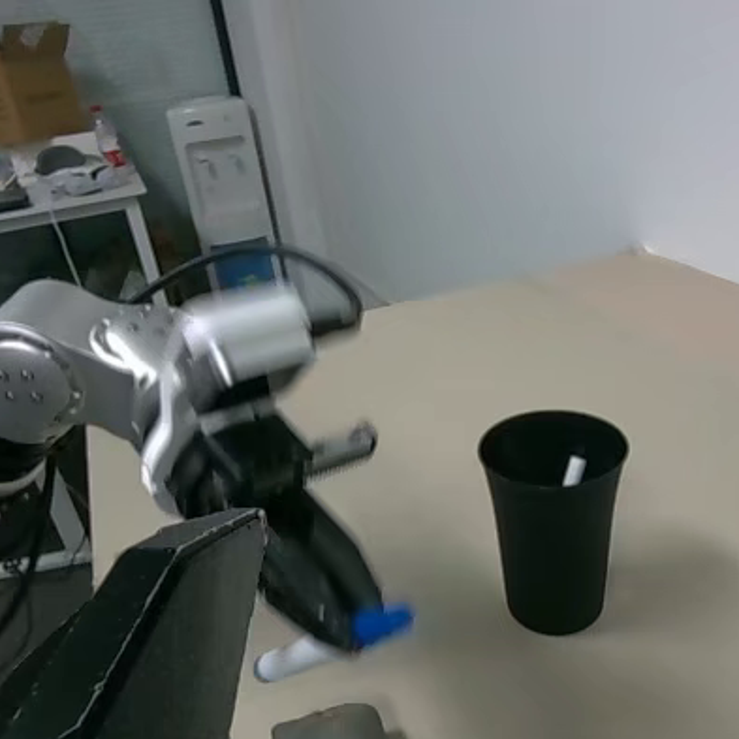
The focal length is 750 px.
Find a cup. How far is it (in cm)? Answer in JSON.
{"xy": [553, 525], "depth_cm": 38.4}
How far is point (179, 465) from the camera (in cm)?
29.1
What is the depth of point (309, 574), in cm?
27.3
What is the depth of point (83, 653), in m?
0.07
